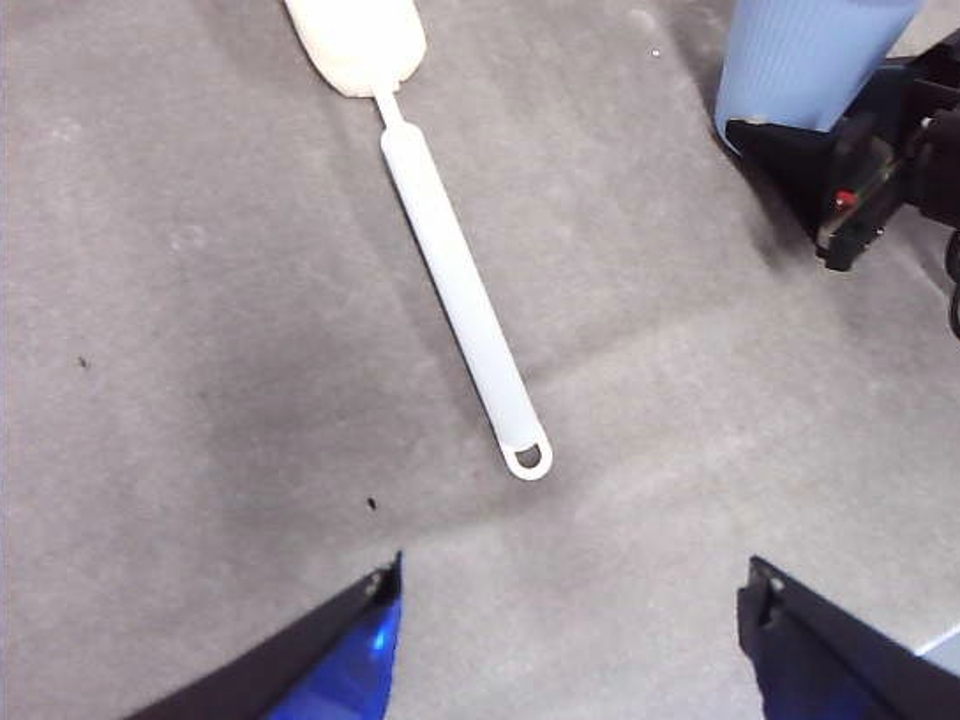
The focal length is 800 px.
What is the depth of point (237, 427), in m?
0.32
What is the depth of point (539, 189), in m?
0.39
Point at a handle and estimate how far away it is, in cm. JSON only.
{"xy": [519, 433], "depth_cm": 33.4}
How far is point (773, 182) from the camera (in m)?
0.41
